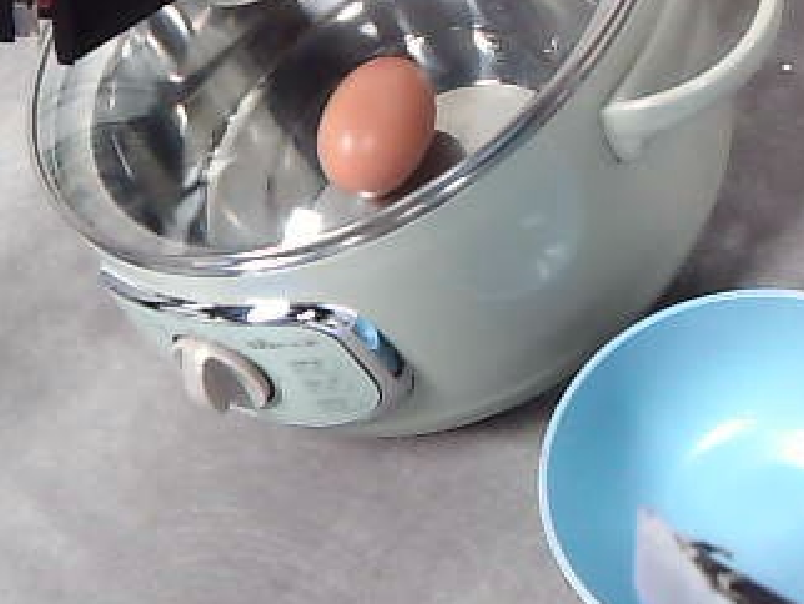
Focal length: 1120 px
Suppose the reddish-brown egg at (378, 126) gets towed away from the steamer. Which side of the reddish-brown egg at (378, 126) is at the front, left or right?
left

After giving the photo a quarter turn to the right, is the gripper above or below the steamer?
above

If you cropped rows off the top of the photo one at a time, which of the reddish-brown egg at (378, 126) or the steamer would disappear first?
the reddish-brown egg

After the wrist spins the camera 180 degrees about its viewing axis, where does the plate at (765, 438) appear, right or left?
left

